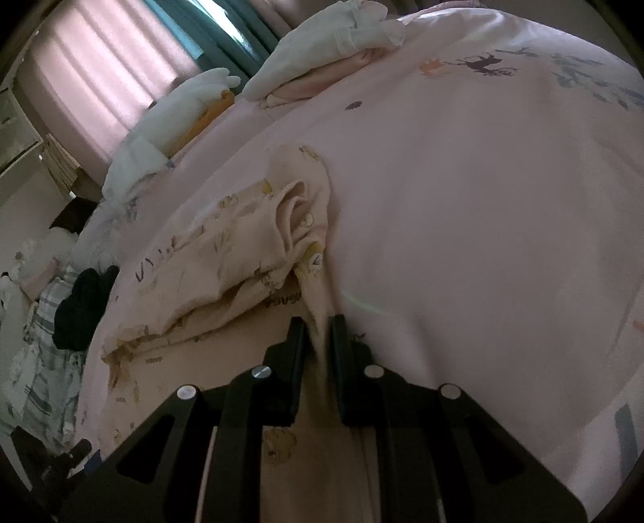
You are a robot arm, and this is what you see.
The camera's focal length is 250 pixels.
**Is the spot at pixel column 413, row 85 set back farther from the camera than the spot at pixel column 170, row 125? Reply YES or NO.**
NO.

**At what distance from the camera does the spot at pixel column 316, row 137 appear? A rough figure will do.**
0.24 m.

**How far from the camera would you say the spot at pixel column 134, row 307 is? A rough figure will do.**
0.21 m.

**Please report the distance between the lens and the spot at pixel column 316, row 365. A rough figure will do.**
0.09 m.

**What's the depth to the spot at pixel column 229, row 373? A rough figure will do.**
0.12 m.

